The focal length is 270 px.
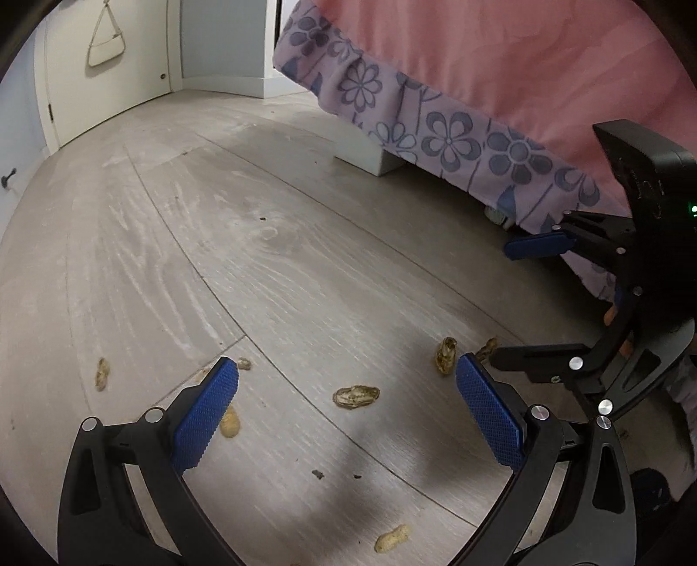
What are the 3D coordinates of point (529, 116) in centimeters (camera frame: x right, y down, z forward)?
(18.1, -16.4, 17.9)

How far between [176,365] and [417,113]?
35.3cm

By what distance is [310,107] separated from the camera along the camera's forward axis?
622 millimetres

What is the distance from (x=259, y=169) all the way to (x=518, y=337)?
394mm

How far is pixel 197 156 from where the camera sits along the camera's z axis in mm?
389

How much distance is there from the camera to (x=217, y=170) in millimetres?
352

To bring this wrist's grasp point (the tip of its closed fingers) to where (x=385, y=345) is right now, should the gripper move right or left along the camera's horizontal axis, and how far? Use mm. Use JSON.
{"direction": "right", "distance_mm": 31}

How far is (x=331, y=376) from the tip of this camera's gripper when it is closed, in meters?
0.061

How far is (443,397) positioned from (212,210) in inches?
12.25

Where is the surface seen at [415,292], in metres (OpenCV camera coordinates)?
(0.063, 0.009, 0.238)

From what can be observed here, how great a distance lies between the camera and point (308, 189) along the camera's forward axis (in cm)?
33.0

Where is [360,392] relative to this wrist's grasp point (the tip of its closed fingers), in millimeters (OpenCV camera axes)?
(10, 41, 43)

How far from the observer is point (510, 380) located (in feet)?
0.607

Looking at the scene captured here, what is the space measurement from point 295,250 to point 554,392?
28.9 centimetres

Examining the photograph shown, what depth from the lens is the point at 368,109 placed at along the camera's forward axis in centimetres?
30.2

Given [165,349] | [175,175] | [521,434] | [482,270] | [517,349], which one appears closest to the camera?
[521,434]

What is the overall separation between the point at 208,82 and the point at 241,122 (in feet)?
2.466

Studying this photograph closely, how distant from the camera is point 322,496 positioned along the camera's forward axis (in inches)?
4.97

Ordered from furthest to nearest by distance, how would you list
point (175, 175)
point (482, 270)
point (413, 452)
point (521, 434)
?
point (175, 175) > point (482, 270) > point (413, 452) > point (521, 434)

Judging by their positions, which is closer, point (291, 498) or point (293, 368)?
point (291, 498)

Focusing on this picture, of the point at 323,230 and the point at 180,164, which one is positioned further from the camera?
the point at 180,164

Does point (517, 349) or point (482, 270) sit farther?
point (482, 270)

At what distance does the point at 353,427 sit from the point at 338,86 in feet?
1.282

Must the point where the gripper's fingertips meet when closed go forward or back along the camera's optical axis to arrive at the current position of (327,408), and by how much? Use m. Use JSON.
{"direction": "forward", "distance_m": 0.036}

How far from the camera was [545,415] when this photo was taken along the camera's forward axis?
0.061 meters

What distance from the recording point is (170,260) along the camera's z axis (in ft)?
0.763

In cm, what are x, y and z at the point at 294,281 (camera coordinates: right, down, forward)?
(-4.6, -0.1, 23.2)
